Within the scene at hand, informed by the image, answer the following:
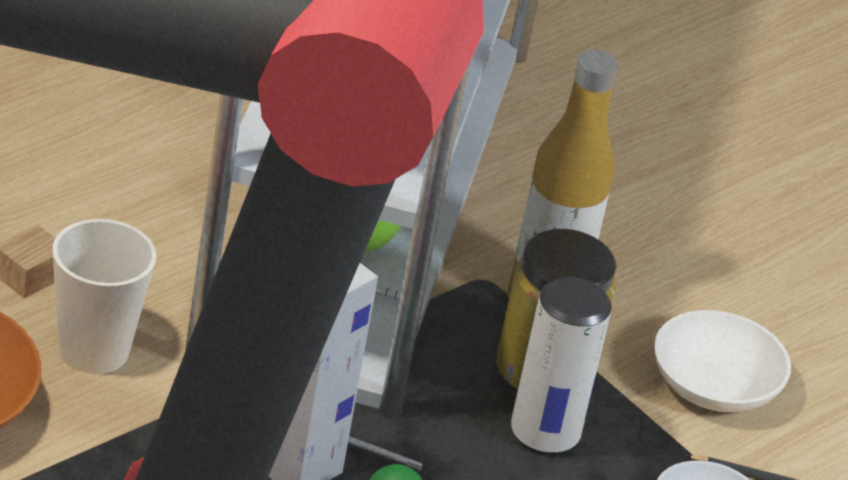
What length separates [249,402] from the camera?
1985mm

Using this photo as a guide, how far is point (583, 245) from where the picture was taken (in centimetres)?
242.9

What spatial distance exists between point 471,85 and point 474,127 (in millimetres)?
254

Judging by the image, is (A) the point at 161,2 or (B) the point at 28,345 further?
(B) the point at 28,345

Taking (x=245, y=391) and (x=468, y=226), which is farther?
(x=468, y=226)

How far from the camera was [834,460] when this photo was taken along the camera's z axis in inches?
96.83

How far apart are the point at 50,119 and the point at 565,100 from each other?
0.442 metres

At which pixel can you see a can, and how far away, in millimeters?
[561, 364], 2357 millimeters

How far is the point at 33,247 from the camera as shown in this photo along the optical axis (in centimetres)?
246.9

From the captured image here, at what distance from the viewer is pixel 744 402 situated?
2.450 metres

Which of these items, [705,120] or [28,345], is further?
[705,120]

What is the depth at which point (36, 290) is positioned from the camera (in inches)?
97.30

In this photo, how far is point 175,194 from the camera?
8.491 ft

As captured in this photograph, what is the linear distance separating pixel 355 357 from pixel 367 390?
13.5 cm

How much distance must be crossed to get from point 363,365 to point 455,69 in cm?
63.8

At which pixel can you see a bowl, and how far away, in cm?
(721, 360), 252.4 cm

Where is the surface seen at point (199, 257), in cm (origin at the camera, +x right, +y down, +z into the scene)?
(-16.4, 1.3, 237.0)

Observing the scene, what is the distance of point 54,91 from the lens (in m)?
2.668

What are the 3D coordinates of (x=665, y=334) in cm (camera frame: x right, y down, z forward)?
(18.6, 7.3, 250.7)
